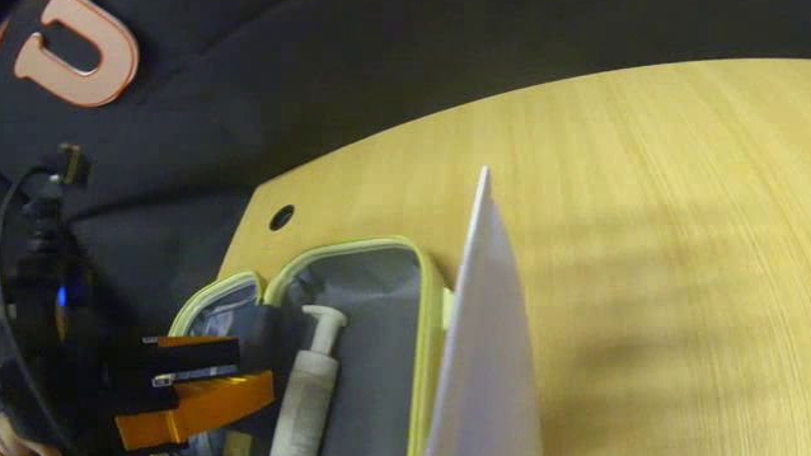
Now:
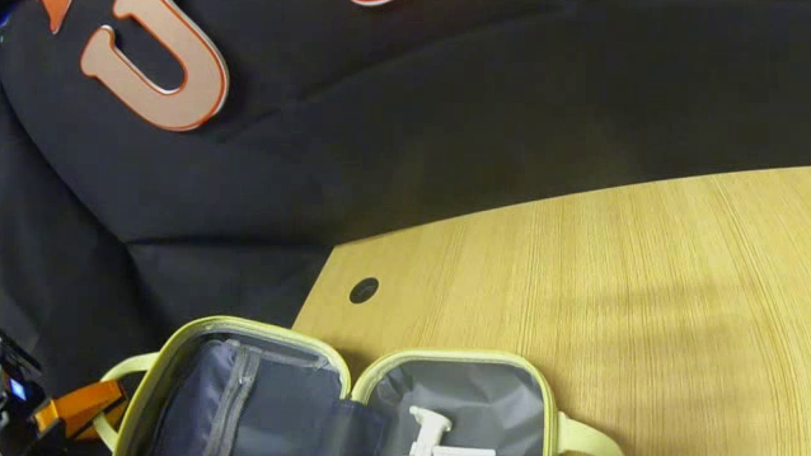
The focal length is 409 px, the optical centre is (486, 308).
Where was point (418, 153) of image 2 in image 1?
[312, 83]
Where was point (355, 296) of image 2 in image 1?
[274, 224]
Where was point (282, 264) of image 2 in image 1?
[212, 212]
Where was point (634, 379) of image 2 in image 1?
[523, 258]
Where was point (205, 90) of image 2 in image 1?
[119, 65]
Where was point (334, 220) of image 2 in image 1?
[250, 159]
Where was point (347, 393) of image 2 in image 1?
[260, 298]
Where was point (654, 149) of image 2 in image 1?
[536, 52]
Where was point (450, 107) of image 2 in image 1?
[333, 37]
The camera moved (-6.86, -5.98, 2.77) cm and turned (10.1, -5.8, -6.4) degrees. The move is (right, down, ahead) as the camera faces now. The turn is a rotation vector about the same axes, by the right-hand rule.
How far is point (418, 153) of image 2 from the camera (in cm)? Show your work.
Match in image 1: (312, 83)
Lens distortion: too large to triangulate
Depth ≈ 52.3 cm
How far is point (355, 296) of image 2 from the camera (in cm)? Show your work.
Match in image 1: (274, 224)
Lens distortion: too large to triangulate
Depth ≈ 67.5 cm
